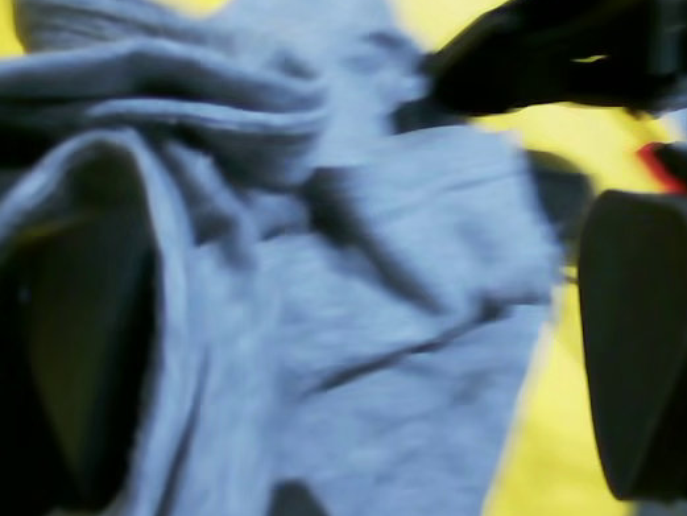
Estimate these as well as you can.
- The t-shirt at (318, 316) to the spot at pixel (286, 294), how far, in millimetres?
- Roughly 13 mm.
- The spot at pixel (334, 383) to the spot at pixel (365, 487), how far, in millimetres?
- Roughly 36 mm.
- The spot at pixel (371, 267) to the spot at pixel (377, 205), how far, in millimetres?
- Roughly 24 mm.
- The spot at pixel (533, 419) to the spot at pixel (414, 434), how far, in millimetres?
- Roughly 81 mm.
